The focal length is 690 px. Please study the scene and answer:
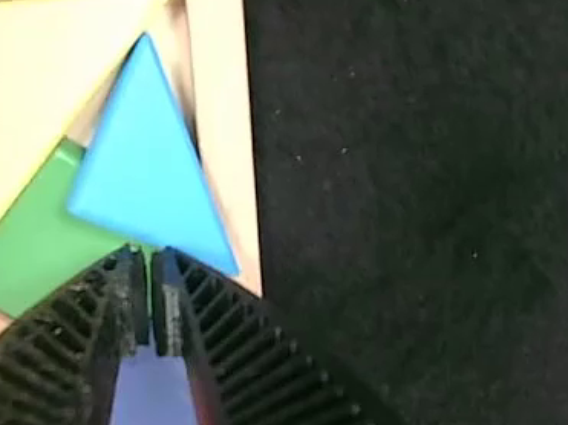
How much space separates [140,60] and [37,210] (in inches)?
1.40

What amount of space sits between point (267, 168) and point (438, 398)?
7.7 centimetres

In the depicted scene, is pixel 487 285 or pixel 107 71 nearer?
pixel 107 71

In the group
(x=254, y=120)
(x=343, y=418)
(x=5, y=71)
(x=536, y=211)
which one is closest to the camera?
(x=343, y=418)

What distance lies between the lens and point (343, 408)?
9.4 centimetres

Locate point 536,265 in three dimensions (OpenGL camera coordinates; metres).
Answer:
(0.058, -0.012, -0.170)

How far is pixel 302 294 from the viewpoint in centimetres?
15.9

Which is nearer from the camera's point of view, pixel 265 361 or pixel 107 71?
pixel 265 361

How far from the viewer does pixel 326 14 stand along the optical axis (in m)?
0.135

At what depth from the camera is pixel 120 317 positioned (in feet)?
0.380

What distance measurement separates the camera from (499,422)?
0.188m

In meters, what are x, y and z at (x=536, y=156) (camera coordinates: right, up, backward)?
(0.054, 0.012, -0.158)

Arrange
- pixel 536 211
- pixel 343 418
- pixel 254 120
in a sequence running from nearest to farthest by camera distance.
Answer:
pixel 343 418 < pixel 254 120 < pixel 536 211

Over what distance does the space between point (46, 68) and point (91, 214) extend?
0.029 meters

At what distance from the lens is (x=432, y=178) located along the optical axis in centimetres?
15.4

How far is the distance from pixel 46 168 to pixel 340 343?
0.080 metres

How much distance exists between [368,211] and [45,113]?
0.072 m

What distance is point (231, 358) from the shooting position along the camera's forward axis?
4.05 inches

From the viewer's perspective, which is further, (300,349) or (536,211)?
(536,211)

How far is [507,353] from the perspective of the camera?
0.588ft

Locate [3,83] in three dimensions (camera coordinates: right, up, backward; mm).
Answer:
(-50, 23, -118)

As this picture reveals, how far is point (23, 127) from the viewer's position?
0.122m

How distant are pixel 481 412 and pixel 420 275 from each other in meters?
0.045
